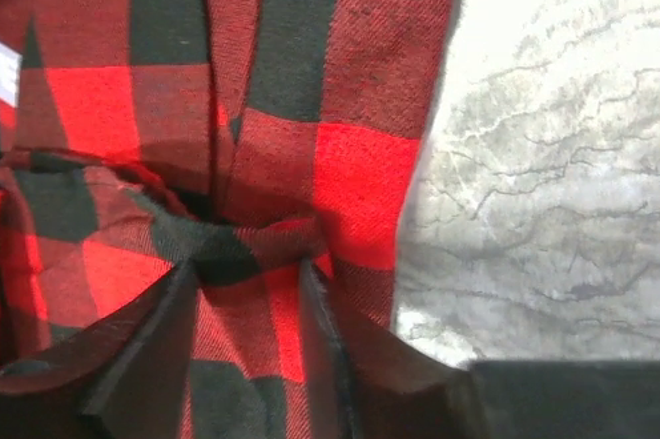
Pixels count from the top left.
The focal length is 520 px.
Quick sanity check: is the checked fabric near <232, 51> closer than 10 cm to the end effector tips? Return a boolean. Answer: True
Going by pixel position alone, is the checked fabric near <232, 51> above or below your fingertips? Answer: Above
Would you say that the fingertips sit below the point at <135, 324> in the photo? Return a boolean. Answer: False
